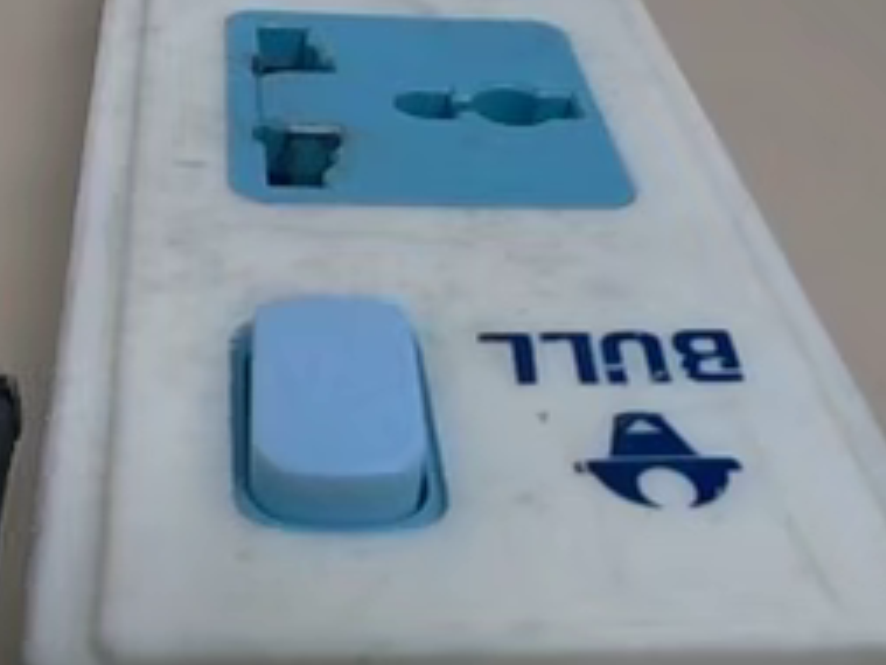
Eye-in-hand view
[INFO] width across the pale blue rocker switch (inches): 0.5
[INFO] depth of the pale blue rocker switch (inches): 3.3
